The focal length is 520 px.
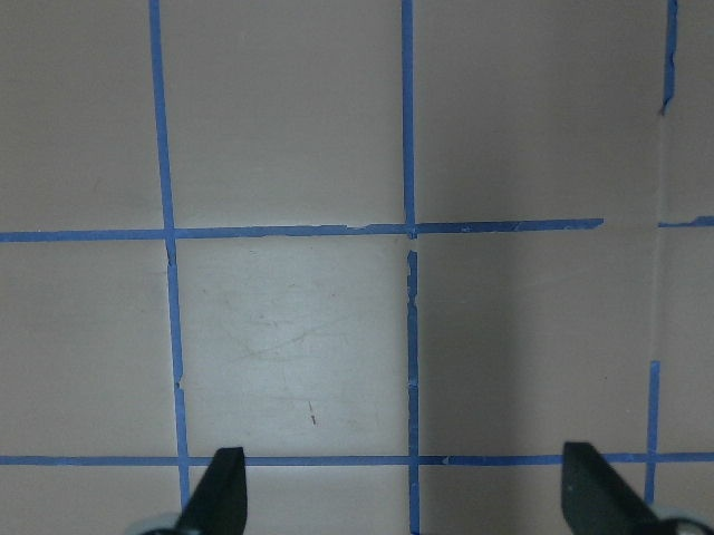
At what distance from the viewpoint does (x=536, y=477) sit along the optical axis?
21.31 inches

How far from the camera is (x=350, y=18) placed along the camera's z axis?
48.2cm

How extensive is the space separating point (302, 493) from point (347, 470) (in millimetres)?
54

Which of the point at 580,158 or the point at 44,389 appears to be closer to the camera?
the point at 580,158

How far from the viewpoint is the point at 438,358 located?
1.730ft

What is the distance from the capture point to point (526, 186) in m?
0.500

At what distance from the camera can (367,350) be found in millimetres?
529

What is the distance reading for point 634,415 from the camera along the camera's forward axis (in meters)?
0.528

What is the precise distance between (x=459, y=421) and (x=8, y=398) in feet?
1.556

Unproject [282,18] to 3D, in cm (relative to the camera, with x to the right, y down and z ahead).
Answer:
(-7.8, -23.1, 48.4)

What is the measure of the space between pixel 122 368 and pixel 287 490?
0.215 meters

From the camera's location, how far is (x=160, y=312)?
1.740ft

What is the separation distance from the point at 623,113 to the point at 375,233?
25.8 centimetres

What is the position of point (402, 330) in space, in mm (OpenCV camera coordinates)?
(36, 64, 525)

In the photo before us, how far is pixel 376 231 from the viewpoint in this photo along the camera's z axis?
51.1 centimetres

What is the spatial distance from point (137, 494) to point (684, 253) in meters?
0.613

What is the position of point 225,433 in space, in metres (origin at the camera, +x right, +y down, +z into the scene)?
(-0.147, 0.174, 0.546)

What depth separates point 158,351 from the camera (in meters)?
0.536

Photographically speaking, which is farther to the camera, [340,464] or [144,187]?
[340,464]

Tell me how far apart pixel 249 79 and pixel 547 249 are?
0.329 m

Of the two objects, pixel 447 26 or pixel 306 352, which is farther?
pixel 306 352
